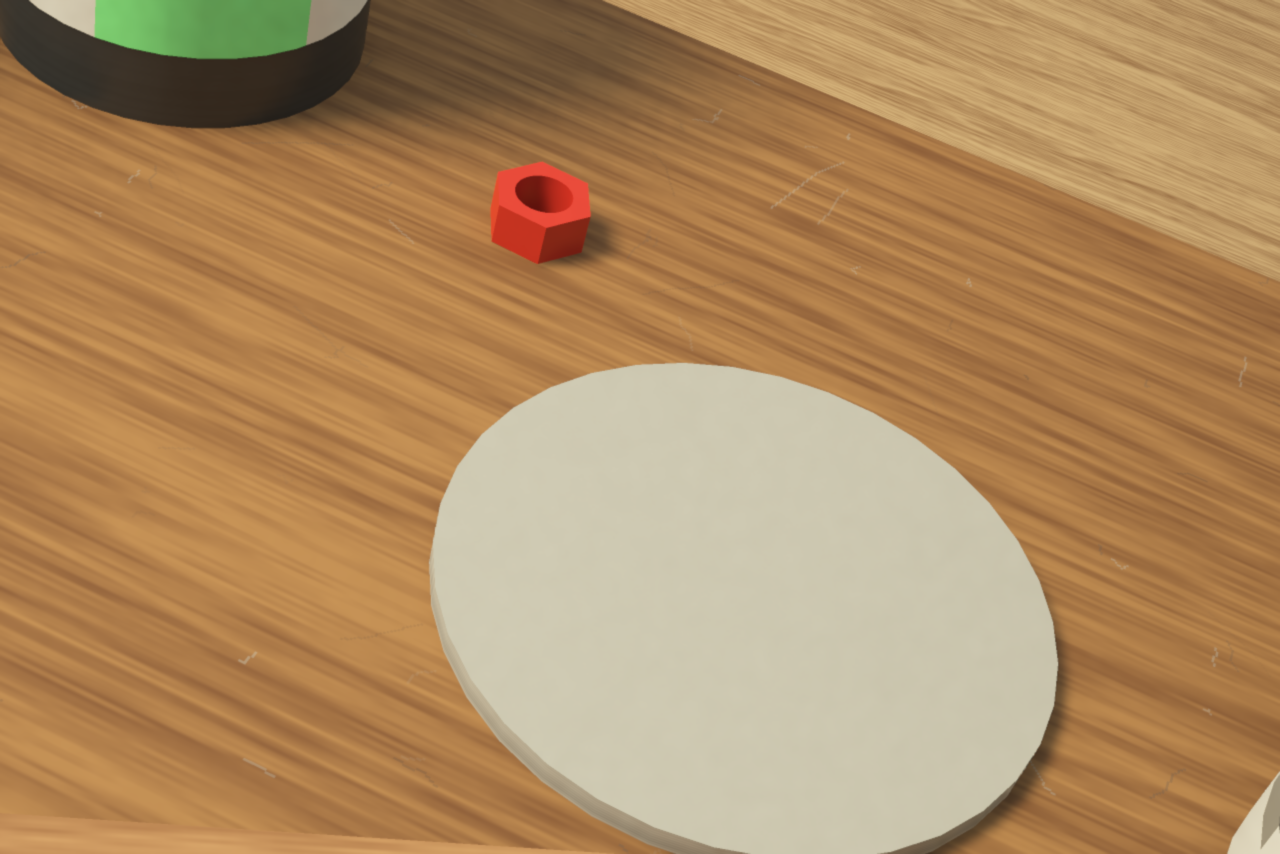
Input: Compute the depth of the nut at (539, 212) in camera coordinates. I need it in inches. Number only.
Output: 13.3
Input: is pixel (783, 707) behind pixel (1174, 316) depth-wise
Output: No.
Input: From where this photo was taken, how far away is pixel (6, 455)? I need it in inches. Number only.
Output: 11.2
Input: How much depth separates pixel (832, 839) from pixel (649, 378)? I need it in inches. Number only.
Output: 2.3
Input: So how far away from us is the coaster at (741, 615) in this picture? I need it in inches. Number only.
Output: 11.3
